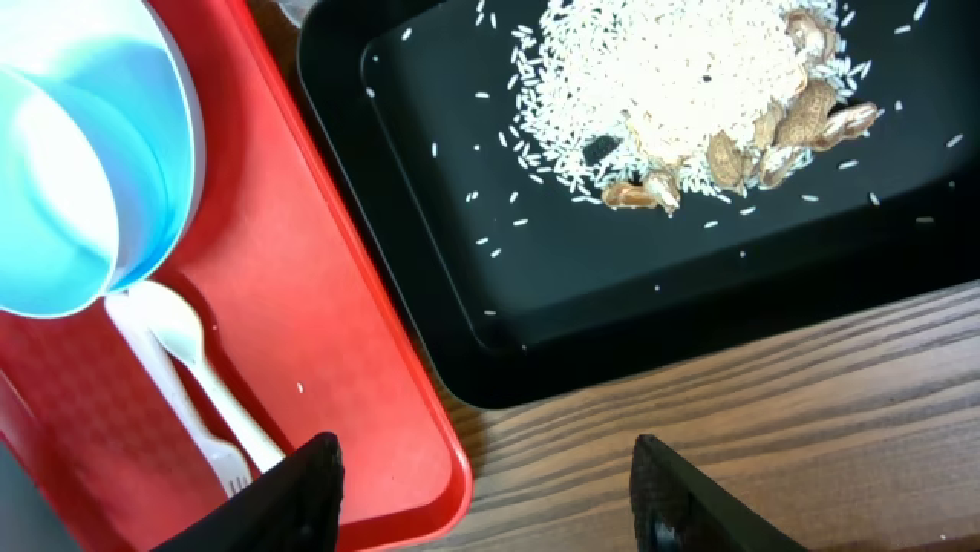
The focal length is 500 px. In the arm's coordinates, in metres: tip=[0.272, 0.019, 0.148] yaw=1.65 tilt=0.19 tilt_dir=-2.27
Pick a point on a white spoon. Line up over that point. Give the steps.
White spoon: pixel (172, 319)
Spot straight below the gripper: (531, 255)
Gap right in the image ≈ -0.200 m
Gap up in the image ≈ -0.044 m
Image right, in the arm's axes = (cos(yaw), sin(yaw)) = (cos(1.65), sin(1.65)) = (-0.079, 0.997)
Image up, in the arm's axes = (-sin(yaw), cos(yaw)) = (-0.997, -0.079)
Move = gap right × image right + gap up × image up = -0.200 × (-0.079, 0.997) + (-0.044) × (-0.997, -0.079) = (0.060, -0.196) m
Goal = tip + move = (0.272, 0.019) + (0.060, -0.196) = (0.332, -0.177) m
Length of the move = √(0.060² + (-0.196)²) = 0.205 m
Lined up to begin with (within 0.02 m)? 0.205 ≥ 0.02, so no
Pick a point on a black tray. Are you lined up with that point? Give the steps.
Black tray: pixel (587, 327)
Spot straight below the gripper: (531, 255)
Gap right in the image ≈ 0.028 m
Gap up in the image ≈ -0.035 m
Image right, in the arm's axes = (cos(yaw), sin(yaw)) = (cos(1.65), sin(1.65)) = (-0.079, 0.997)
Image up, in the arm's axes = (-sin(yaw), cos(yaw)) = (-0.997, -0.079)
Move = gap right × image right + gap up × image up = 0.028 × (-0.079, 0.997) + (-0.035) × (-0.997, -0.079) = (0.033, 0.031) m
Goal = tip + move = (0.272, 0.019) + (0.033, 0.031) = (0.305, 0.050) m
Length of the move = √(0.033² + 0.031²) = 0.045 m
Lined up (within 0.02 m)? 0.045 ≥ 0.02, so no
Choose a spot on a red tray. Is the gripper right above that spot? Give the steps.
Red tray: pixel (270, 269)
Spot straight below the gripper: (531, 255)
Gap right in the image ≈ -0.141 m
Gap up in the image ≈ -0.014 m
Image right, in the arm's axes = (cos(yaw), sin(yaw)) = (cos(1.65), sin(1.65)) = (-0.079, 0.997)
Image up, in the arm's axes = (-sin(yaw), cos(yaw)) = (-0.997, -0.079)
Move = gap right × image right + gap up × image up = -0.141 × (-0.079, 0.997) + (-0.014) × (-0.997, -0.079) = (0.025, -0.139) m
Goal = tip + move = (0.272, 0.019) + (0.025, -0.139) = (0.297, -0.120) m
Length of the move = √(0.025² + (-0.139)²) = 0.141 m
Lined up (within 0.02 m)? 0.141 ≥ 0.02, so no
